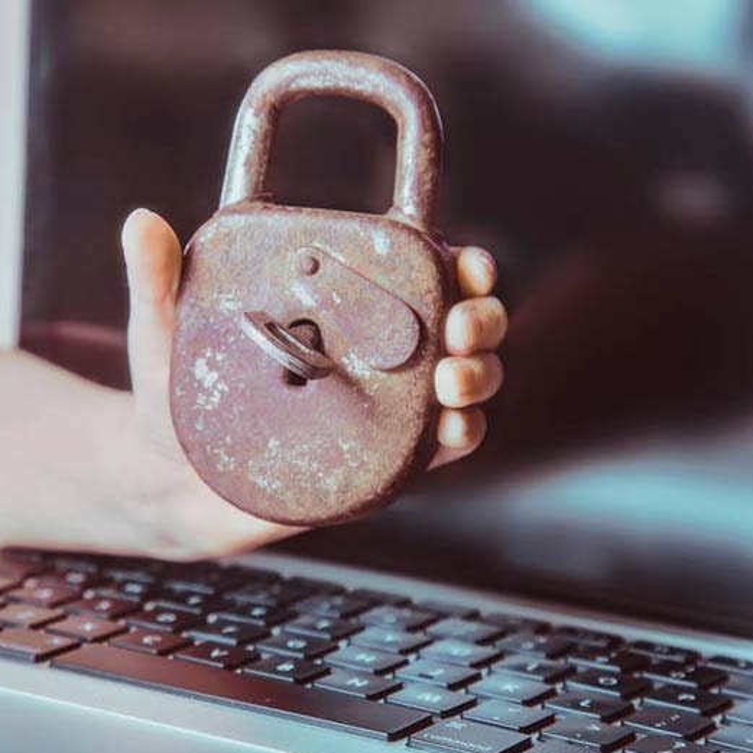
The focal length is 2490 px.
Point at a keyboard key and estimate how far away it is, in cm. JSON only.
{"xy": [247, 693], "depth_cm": 65.0}
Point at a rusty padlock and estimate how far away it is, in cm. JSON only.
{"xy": [314, 315], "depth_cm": 59.5}
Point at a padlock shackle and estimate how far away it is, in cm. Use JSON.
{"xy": [349, 85], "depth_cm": 59.7}
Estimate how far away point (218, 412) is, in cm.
60.7
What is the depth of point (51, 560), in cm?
80.0
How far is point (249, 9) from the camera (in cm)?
84.0
